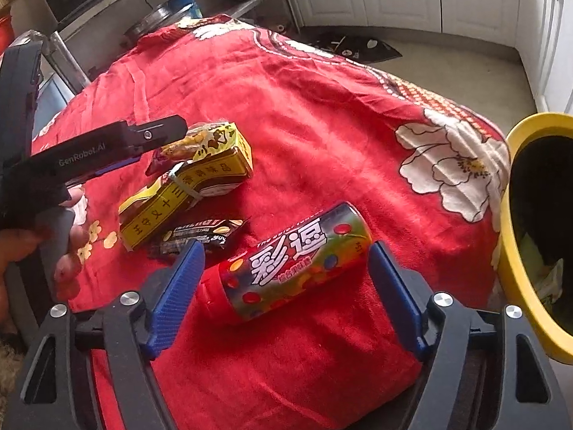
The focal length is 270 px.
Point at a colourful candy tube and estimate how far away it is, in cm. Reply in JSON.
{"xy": [293, 264], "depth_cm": 11.9}
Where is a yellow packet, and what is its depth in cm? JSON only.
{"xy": [197, 181], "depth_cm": 17.7}
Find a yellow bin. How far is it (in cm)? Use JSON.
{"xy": [508, 246], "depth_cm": 14.7}
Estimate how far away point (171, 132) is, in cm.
17.4
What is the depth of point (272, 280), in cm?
11.7
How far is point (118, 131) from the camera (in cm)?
12.1
